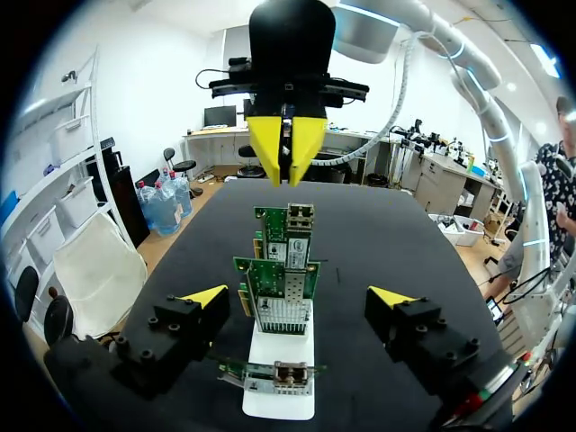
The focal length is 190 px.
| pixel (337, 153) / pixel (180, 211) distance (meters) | 2.08 |
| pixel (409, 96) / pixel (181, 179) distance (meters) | 3.31 |
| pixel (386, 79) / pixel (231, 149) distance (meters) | 2.82 |
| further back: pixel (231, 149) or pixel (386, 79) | pixel (231, 149) |
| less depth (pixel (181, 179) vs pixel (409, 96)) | pixel (181, 179) |
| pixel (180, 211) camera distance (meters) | 1.62 |
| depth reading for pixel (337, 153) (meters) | 2.47 |
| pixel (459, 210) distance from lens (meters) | 1.70 |
